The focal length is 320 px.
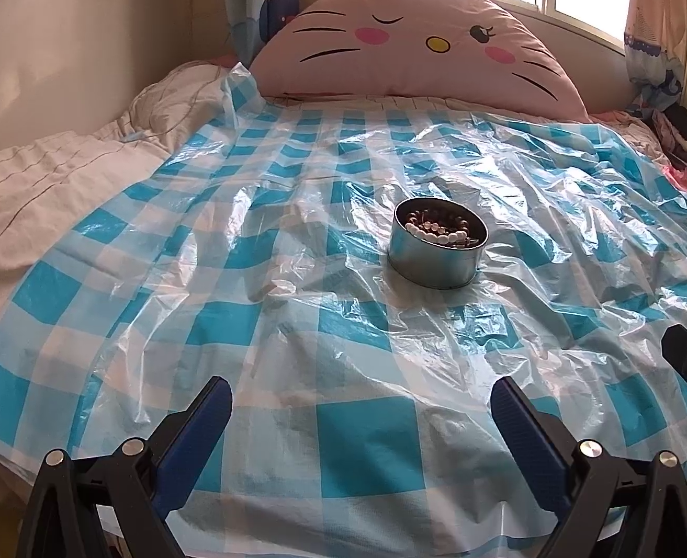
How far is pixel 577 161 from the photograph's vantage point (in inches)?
22.35

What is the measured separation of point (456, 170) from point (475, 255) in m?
0.253

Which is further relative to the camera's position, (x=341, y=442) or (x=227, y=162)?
(x=227, y=162)

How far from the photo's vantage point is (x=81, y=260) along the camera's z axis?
23.9 centimetres

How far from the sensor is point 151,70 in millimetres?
754

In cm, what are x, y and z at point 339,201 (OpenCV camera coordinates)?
(-0.5, -9.8, 39.8)

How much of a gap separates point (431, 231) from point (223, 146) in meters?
0.467

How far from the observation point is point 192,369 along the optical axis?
0.703ft

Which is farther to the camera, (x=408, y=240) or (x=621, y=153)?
(x=621, y=153)

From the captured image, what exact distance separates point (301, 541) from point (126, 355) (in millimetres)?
180

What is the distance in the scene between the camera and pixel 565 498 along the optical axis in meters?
0.050

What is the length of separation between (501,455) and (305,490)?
10.7cm

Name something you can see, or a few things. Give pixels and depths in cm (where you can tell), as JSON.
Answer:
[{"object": "blue-and-white checked plastic sheet", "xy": [372, 446], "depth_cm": 15.5}, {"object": "cream quilt", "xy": [11, 195]}, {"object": "round metal tin", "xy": [435, 263], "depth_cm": 28.8}]

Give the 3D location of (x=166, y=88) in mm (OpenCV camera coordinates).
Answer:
(-487, -520, 670)

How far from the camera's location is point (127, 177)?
38.0 centimetres

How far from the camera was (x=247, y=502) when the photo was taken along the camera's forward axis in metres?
0.137

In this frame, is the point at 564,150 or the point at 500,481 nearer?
the point at 500,481

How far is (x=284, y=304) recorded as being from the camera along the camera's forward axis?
0.830 ft
